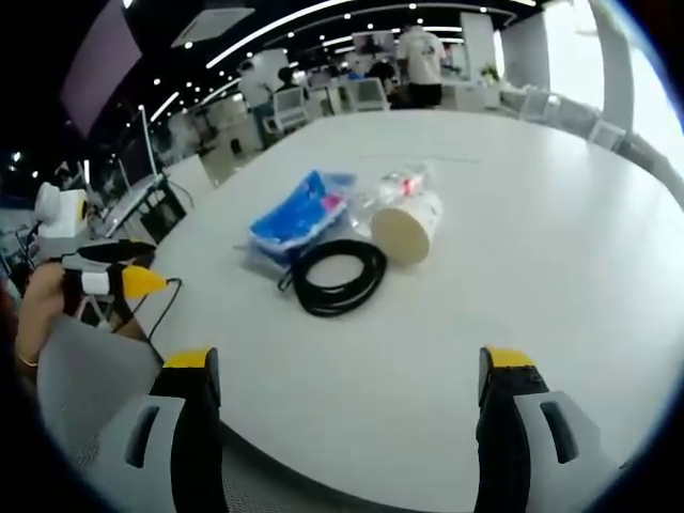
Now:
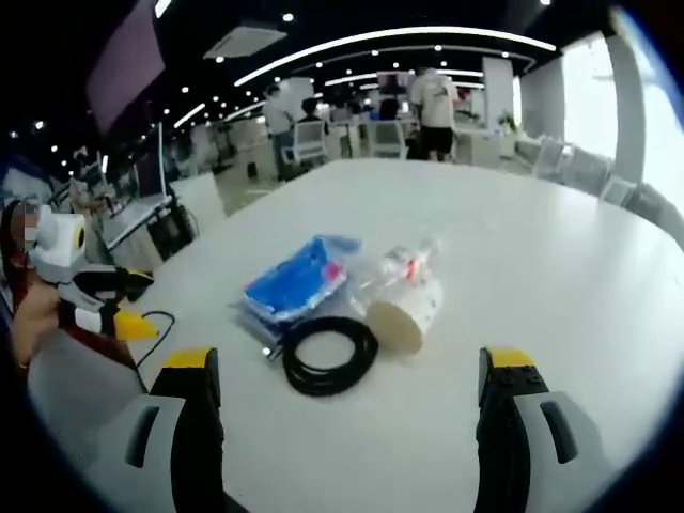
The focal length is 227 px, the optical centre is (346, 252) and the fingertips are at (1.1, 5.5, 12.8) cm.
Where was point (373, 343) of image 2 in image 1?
[381, 258]
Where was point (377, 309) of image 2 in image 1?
[381, 216]
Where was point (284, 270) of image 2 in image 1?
[286, 204]
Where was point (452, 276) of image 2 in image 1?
[448, 199]
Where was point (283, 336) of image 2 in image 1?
[292, 265]
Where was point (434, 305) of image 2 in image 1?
[435, 213]
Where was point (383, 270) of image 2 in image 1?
[380, 194]
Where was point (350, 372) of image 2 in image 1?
[361, 286]
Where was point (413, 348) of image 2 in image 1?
[420, 255]
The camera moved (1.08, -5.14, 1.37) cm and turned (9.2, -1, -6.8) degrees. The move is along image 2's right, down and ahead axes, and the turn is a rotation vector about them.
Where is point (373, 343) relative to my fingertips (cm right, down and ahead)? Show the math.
Same point in image 1: (381, 258)
Lens distortion: too large to triangulate
Estimated depth ≈ 24.3 cm
Right of the camera ≈ 3.1 cm
Down from the camera ≈ 10.4 cm
From the fingertips = (right, down, depth) - fingertips = (3.1, 10.4, 24.3) - (1.1, 5.5, 12.8) = (2.0, 4.9, 11.5) cm
Between the fingers? no
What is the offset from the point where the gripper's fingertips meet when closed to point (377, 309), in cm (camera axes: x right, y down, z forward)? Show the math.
Same point in image 1: (381, 216)
Lens distortion: small
With the camera's turn undone = (381, 216) rotated by (-9.2, 1, 6.8) degrees = (386, 257)
Shift in y = 257 - 309 = -52 px
Pixels from centre = 257 - 252 = 5 px
Depth = (focal length * move down - pixels from centre * move ahead) / shift = (227 * (-5.14) - 5 * 1.37) / (-52) = (-1166.78 - 6.85) / (-52) = -1173.63 / (-52) = 22.6 cm
Right of the camera ≈ 3.2 cm
Down from the camera ≈ 5.9 cm
From the fingertips = (right, down, depth) - fingertips = (3.2, 5.9, 22.6) - (1.1, 5.5, 12.8) = (2.1, 0.4, 9.8) cm
Between the fingers? no
